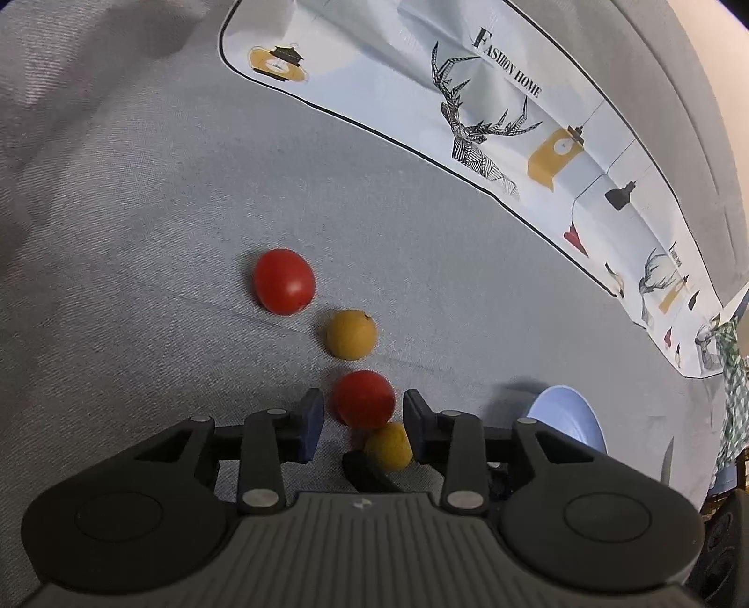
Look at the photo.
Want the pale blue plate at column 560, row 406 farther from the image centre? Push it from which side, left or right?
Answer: left
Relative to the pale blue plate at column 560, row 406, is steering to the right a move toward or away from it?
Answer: toward
